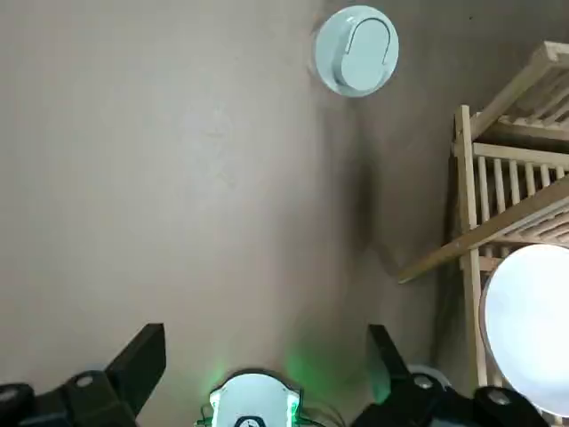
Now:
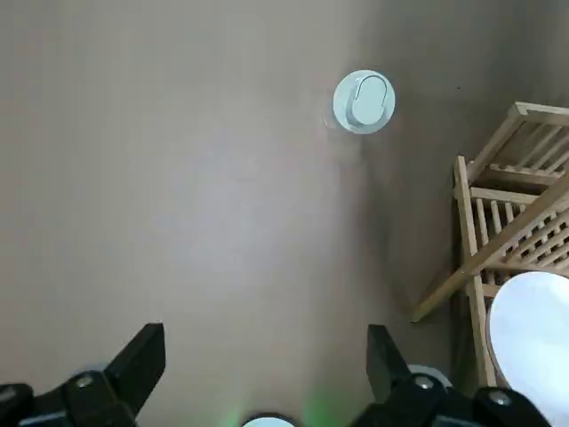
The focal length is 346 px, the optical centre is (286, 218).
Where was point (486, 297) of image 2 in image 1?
[483, 272]
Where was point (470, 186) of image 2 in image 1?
[473, 142]
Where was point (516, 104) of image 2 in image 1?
[546, 45]
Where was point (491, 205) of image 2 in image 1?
[494, 164]
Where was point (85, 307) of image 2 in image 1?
[47, 279]
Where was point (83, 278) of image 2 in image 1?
[38, 250]
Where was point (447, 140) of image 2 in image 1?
[451, 86]
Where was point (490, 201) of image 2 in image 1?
[493, 159]
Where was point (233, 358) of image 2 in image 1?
[213, 323]
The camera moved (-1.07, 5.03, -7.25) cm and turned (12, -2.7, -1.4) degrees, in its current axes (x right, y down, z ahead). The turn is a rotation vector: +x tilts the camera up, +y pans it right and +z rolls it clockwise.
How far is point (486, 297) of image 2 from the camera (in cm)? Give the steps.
Same point in image 1: (483, 272)
Lens distortion: small
Corrected for the turn = (483, 272) rotated by (-12, 2.7, 1.4) degrees = (516, 358)
Parallax in y = 358 - 297 = 61 px
Pixels from centre = 358 - 218 = 140 px
Depth = (focal length * move down - pixels from centre * move ahead) / parallax = (346 * 5.03 - 140 * (-7.25)) / 61 = (1740.38 - (-1015)) / 61 = 2755.38 / 61 = 45.2 cm
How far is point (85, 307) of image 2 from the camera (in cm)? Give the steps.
Same point in image 1: (47, 279)
Lens distortion: small
Corrected for the turn = (47, 279) rotated by (-12, 2.7, 1.4) degrees = (55, 348)
Parallax in y = 348 - 307 = 41 px
Pixels from centre = 348 - 218 = 130 px
Depth = (focal length * move down - pixels from centre * move ahead) / parallax = (346 * 5.03 - 130 * (-7.25)) / 41 = (1740.38 - (-942.5)) / 41 = 2682.88 / 41 = 65.4 cm
